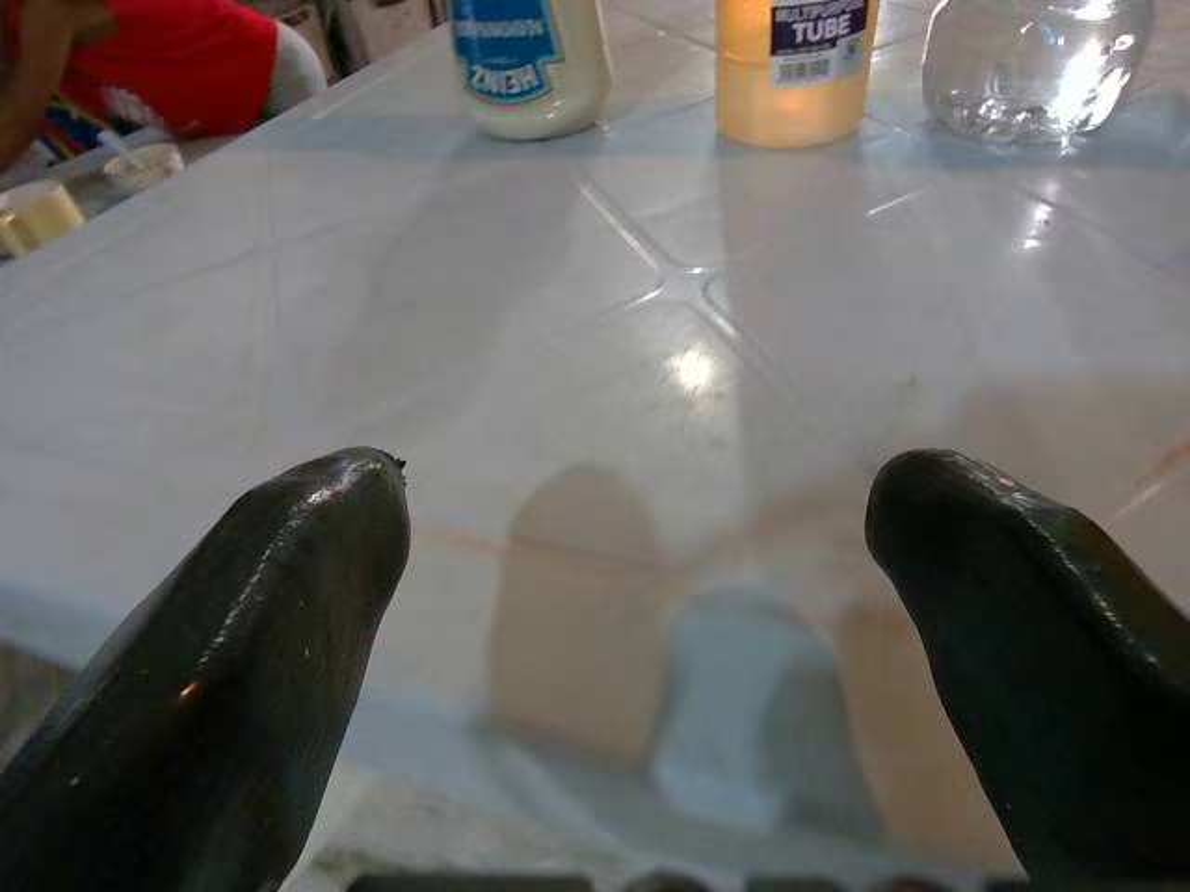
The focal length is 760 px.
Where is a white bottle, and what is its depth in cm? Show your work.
Location: (530, 64)
Edges: (460, 70), (608, 70)
Apparent size = 608 − 460 = 148 px
Actual size ≈ 5.6 cm
Distance = focal length × actual size / apparent size = 760 × 5.6 / 148 = 28.8 cm
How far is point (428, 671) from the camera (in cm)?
12.3
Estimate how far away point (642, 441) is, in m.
0.158
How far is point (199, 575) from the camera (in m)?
0.066
